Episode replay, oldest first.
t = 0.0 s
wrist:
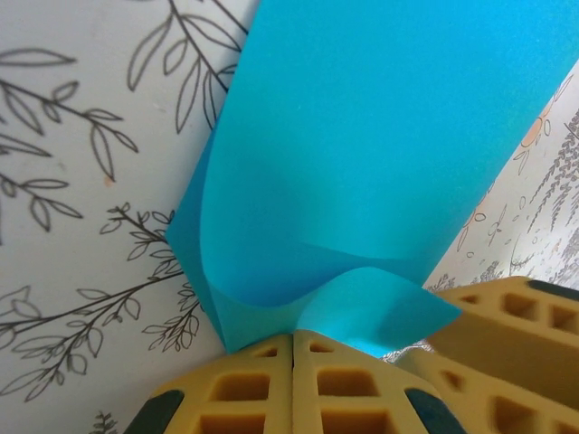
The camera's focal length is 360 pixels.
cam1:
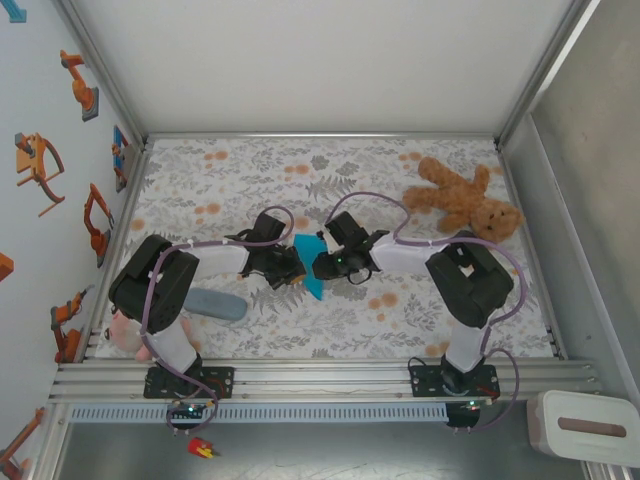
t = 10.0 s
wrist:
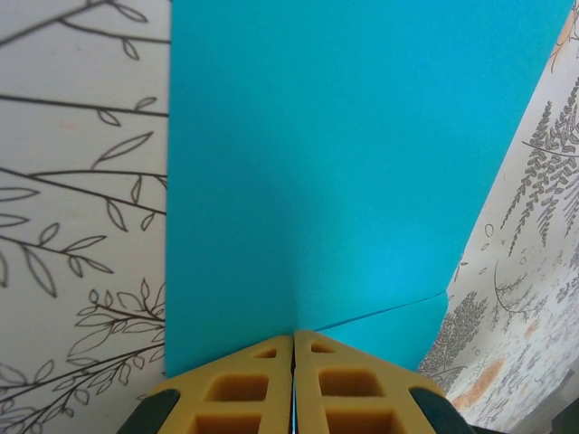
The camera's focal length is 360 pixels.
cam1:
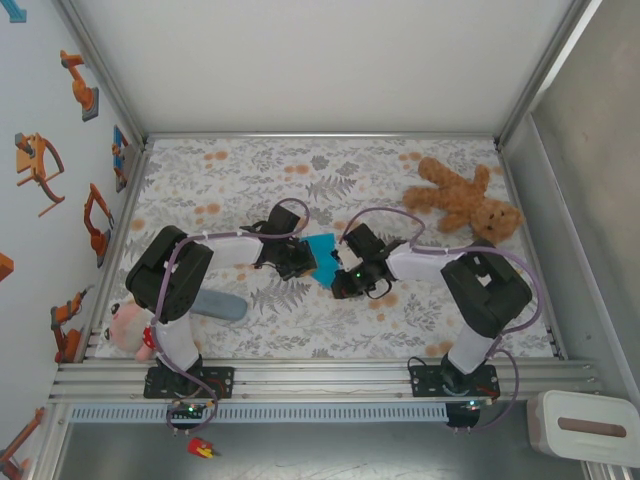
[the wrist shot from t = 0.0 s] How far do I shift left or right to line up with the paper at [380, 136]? Should be 19 millimeters right.
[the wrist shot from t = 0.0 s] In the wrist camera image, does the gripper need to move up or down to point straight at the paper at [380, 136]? That's a move up.
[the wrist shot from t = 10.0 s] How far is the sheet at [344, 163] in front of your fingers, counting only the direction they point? I'd say 5 millimeters.
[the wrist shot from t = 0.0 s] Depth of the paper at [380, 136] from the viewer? 78 millimeters or so.
